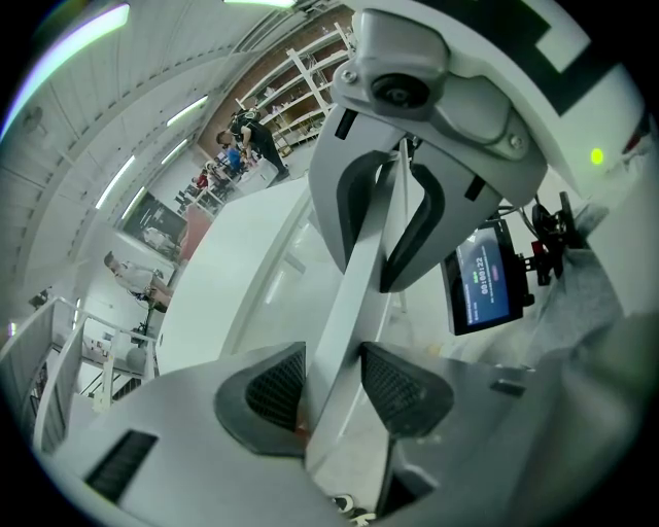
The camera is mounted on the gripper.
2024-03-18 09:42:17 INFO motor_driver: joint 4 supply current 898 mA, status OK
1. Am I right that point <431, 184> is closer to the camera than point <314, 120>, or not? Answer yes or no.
yes
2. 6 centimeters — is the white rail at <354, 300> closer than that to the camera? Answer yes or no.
no
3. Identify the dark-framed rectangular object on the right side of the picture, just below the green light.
It is a small screen showing a timer.
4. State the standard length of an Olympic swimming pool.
50 metres
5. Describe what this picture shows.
A fisheye view shows grey grippers holding a long, pale metal bar in a bright workshop, with people and shelves in the background.
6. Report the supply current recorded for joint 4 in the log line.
The supply current for joint 4 was 898 mA.
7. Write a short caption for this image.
Robotic grippers clasp a straight bar in a busy workshop.
